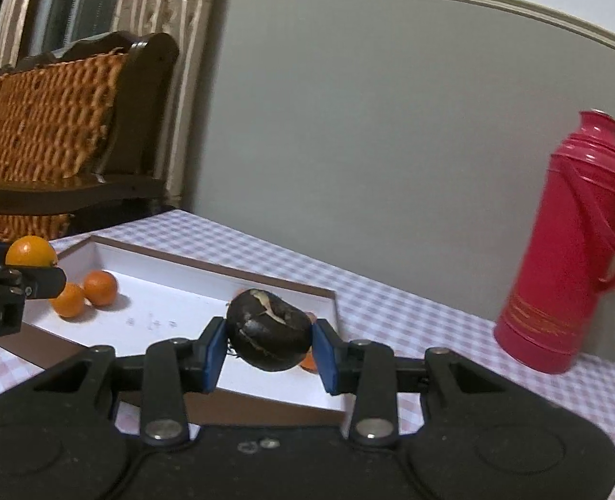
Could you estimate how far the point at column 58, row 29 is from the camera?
1.310 metres
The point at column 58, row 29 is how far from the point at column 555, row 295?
2.282 metres
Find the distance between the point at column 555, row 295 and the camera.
0.401 metres
